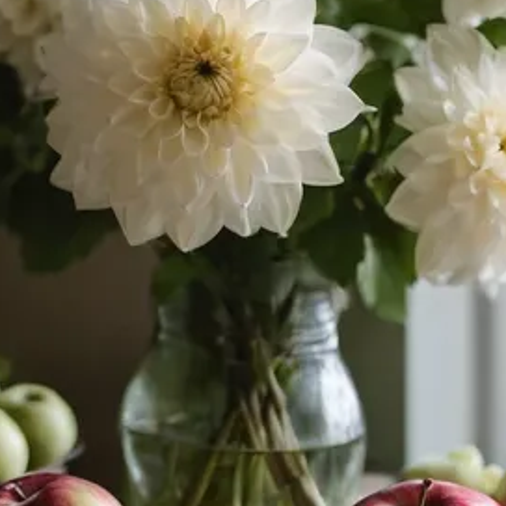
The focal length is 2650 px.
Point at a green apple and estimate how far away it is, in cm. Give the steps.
Pixel: (41, 421)
Edges: (17, 384), (64, 456)
Apparent size = √((64 − 17)² + (456 − 384)²) = 86 px
True size ≈ 4.1 cm
Depth = focal length × true size / apparent size = 2650 × 4.1 / 86 = 126.3 cm
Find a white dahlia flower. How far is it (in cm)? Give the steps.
Pixel: (196, 92)
Edges: (51, 144), (352, 39)
Apparent size = √((352 − 51)² + (144 − 39)²) = 319 px
True size ≈ 13.0 cm
Depth = focal length × true size / apparent size = 2650 × 13.0 / 319 = 108.0 cm
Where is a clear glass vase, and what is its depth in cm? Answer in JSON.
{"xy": [244, 436], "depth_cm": 121.3}
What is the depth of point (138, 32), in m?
1.086
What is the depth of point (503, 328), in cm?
143.2
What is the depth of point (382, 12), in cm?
120.6
